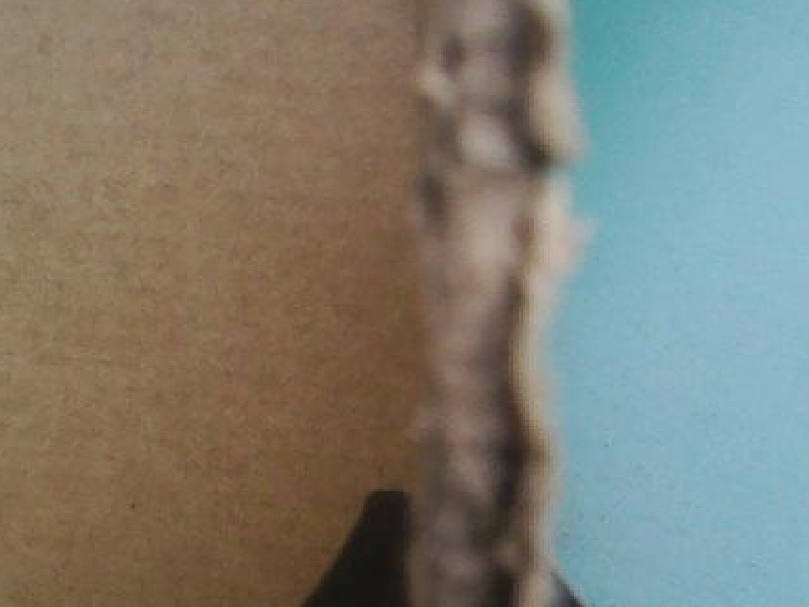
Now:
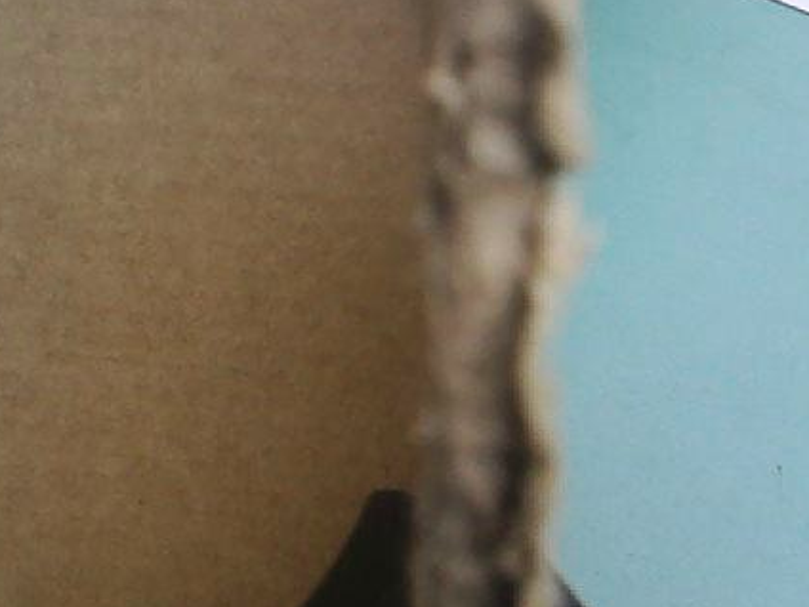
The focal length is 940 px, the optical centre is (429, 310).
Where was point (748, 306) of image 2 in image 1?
[807, 260]
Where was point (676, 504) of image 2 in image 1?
[721, 451]
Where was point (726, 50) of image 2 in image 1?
[799, 4]
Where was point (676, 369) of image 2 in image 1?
[729, 319]
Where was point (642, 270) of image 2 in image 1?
[699, 221]
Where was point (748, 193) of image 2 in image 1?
out of view
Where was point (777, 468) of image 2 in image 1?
out of view
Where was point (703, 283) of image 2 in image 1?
[761, 236]
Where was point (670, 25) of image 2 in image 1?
out of view
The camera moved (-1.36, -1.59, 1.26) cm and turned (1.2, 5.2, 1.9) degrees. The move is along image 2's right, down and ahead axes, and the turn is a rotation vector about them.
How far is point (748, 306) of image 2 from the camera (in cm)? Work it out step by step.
Match in image 1: (807, 260)
Lens distortion: small
Corrected for the turn = (807, 260) rotated by (-1.2, -5.2, -1.9) degrees = (709, 270)
Shift in x = 709 - 748 = -39 px
Pixels from centre = 709 - 429 = 280 px
Depth = (focal length * move right - pixels from centre * move ahead) / shift = (940 * (-1.36) - 280 * 1.26) / (-39) = (-1278.4 - 352.8) / (-39) = -1631.2 / (-39) = 41.8 cm
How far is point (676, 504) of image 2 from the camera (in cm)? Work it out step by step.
Match in image 1: (721, 451)
Lens distortion: small
Corrected for the turn = (721, 451) rotated by (-1.2, -5.2, -1.9) degrees = (635, 459)
Shift in y = 459 - 504 = -45 px
Pixels from centre = 459 - 310 = 149 px
Depth = (focal length * move down - pixels from centre * move ahead) / shift = (940 * (-1.59) - 149 * 1.26) / (-45) = (-1494.6 - 187.74) / (-45) = -1682.34 / (-45) = 37.4 cm
